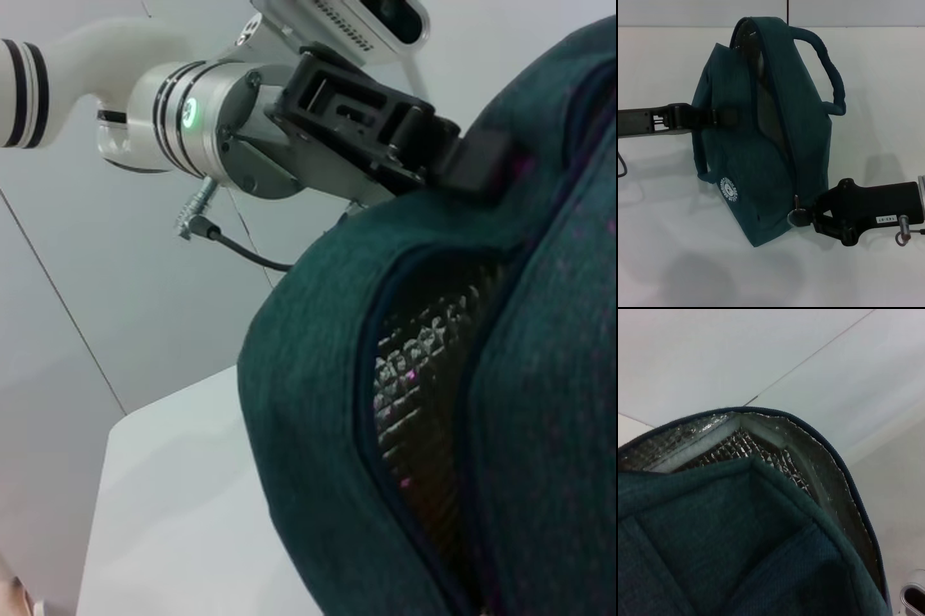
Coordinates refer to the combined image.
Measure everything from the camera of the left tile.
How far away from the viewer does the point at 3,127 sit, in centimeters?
39.3 centimeters.
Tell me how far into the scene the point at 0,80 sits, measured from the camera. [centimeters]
38.3 centimeters.
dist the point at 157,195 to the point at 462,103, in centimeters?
55.7 centimeters.
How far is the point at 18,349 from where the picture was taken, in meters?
1.482 meters.
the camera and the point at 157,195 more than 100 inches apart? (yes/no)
No.
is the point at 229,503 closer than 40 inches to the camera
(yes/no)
Yes.
